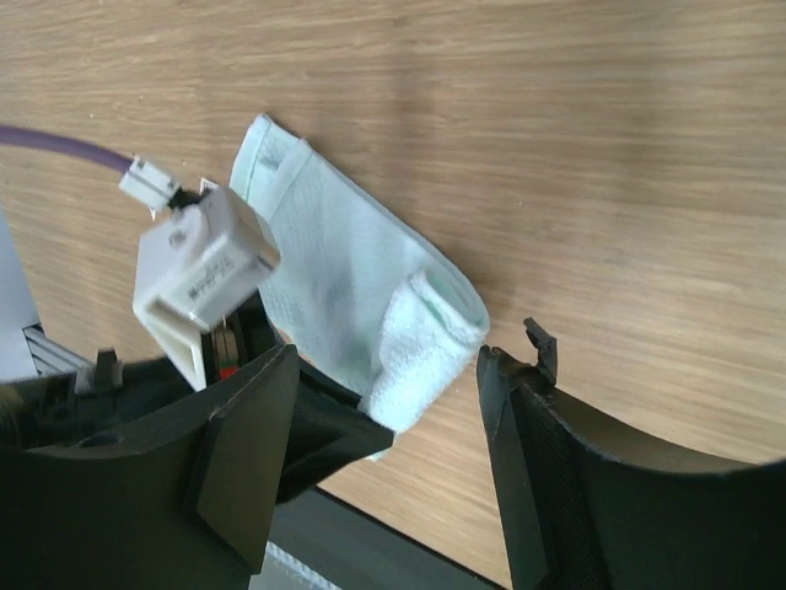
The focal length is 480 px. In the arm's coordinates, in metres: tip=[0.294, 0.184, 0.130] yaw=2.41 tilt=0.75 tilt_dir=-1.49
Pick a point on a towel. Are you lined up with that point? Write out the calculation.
Towel: at (370, 301)
Spot straight below the gripper: (521, 259)
Gap right in the image ≈ -0.086 m
Gap up in the image ≈ -0.039 m
Image right, in the arm's axes = (cos(yaw), sin(yaw)) = (cos(2.41), sin(2.41)) = (-0.744, 0.668)
Image up, in the arm's axes = (-sin(yaw), cos(yaw)) = (-0.668, -0.744)
Move = gap right × image right + gap up × image up = -0.086 × (-0.744, 0.668) + (-0.039) × (-0.668, -0.744) = (0.090, -0.028) m
Target = tip + move = (0.294, 0.184) + (0.090, -0.028) = (0.384, 0.156) m
Length of the move = √(0.090² + (-0.028)²) = 0.094 m
Lined up (within 0.02 m)? 0.094 ≥ 0.02, so no
